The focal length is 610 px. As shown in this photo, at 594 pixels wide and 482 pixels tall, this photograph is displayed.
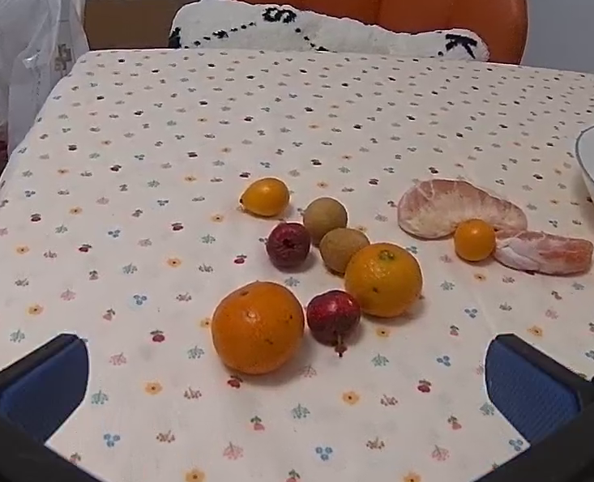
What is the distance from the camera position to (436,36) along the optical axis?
2.730 feet

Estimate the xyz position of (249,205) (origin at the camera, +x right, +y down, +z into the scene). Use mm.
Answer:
(-29, -21, 363)

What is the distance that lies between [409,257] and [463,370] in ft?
0.21

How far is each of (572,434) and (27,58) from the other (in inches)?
64.77

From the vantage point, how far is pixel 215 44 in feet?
2.71

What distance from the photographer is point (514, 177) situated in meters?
0.44

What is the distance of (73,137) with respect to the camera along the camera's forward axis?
16.61 inches

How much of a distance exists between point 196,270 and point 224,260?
0.02 m

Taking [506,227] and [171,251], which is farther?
[506,227]

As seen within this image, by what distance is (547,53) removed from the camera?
5.391ft

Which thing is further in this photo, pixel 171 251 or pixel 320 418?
pixel 171 251

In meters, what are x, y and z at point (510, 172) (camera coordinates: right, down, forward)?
(0.166, -0.051, 0.446)

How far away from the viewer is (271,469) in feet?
0.76

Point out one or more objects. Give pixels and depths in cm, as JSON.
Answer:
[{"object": "fruits", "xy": [339, 259], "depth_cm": 32.4}]

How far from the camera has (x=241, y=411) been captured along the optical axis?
0.835ft

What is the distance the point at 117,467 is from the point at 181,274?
12.2 cm

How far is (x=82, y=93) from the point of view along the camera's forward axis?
48.1 centimetres

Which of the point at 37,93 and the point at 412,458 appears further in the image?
the point at 37,93
